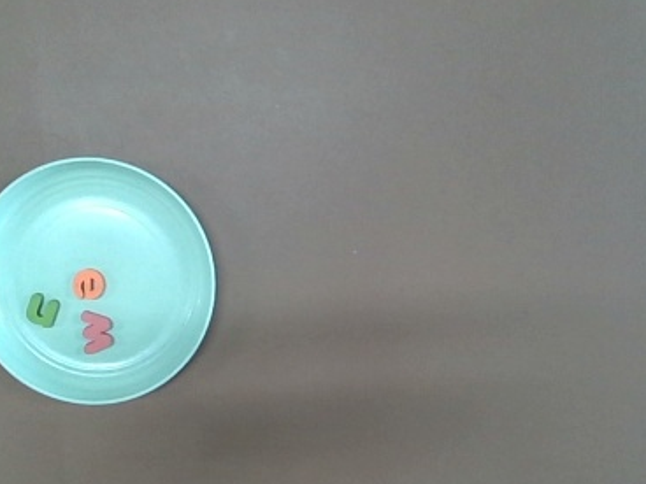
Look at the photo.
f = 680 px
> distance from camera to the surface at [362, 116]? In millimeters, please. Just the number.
556
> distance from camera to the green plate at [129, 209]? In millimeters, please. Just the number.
537
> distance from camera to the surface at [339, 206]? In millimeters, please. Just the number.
559
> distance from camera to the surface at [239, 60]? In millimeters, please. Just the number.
543
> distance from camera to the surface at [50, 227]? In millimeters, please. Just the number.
531
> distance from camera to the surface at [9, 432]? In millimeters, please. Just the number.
544
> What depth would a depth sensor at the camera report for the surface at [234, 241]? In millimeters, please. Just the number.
552
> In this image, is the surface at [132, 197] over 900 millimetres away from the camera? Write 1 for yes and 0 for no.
0
